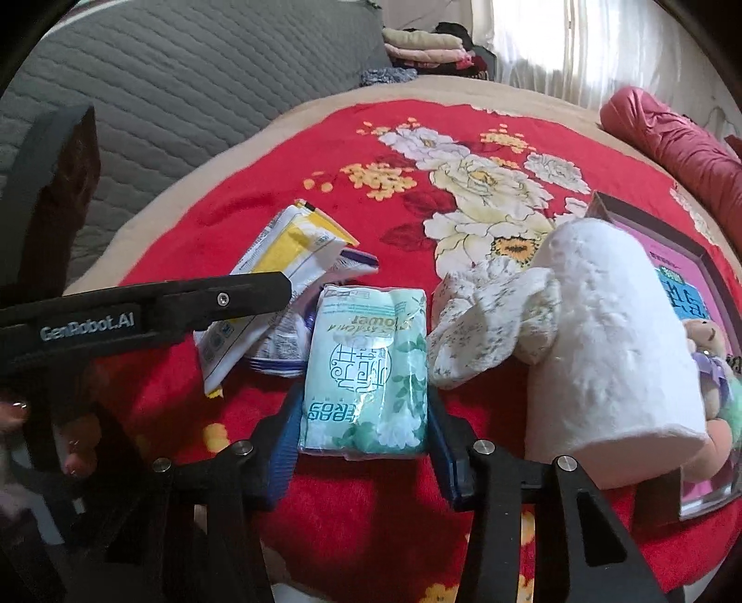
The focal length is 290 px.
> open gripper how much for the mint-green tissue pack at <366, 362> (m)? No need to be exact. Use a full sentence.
The mint-green tissue pack at <366, 362> is approximately 0.05 m in width.
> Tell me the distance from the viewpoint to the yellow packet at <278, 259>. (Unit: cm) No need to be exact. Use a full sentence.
From where the picture was taken, the yellow packet at <278, 259> is about 14 cm away.
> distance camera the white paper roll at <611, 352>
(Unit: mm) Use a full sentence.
The white paper roll at <611, 352> is at a depth of 73 mm.
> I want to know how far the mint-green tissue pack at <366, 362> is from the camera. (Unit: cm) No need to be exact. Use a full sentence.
The mint-green tissue pack at <366, 362> lies at roughly 11 cm from the camera.
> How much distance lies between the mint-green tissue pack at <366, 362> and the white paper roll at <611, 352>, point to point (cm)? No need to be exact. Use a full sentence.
A string stretched from the mint-green tissue pack at <366, 362> to the white paper roll at <611, 352> would measure 10 cm.
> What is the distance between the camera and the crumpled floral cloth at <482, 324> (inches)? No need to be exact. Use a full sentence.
The crumpled floral cloth at <482, 324> is at a depth of 4 in.
